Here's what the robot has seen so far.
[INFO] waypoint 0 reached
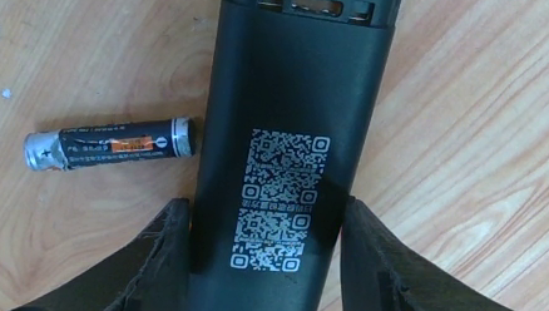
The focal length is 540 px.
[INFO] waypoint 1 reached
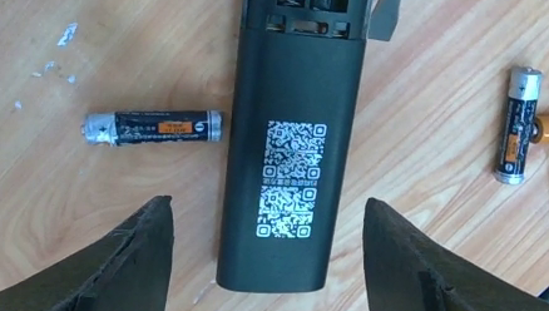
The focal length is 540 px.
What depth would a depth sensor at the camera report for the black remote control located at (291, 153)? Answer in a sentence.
In this image, the depth of the black remote control located at (291, 153) is roughly 6.7 in.
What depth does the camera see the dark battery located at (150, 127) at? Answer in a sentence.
The camera is separated from the dark battery located at (150, 127) by 6.6 in.
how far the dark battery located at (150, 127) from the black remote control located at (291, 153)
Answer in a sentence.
The distance separating the dark battery located at (150, 127) and the black remote control located at (291, 153) is roughly 1.7 in.
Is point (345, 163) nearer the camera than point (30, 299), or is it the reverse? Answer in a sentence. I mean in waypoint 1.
Of point (30, 299) and point (345, 163), the one nearer the lens is point (30, 299).
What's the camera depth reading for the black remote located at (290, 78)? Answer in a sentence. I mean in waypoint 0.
Seen from the camera, the black remote located at (290, 78) lies at a depth of 4.8 in.
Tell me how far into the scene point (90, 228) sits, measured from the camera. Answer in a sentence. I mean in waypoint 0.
The estimated depth of point (90, 228) from the camera is 6.1 in.
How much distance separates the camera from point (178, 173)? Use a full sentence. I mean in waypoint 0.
The distance between the camera and point (178, 173) comes out to 5.8 in.
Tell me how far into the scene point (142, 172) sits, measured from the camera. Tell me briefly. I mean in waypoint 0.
Point (142, 172) sits 5.8 in from the camera.
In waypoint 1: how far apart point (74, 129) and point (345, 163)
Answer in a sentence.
Point (345, 163) lies at a distance from point (74, 129) of about 3.5 in.
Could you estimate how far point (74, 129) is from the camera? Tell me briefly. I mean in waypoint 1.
The camera is separated from point (74, 129) by 6.8 in.
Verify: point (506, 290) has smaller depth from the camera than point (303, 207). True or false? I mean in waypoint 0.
False.
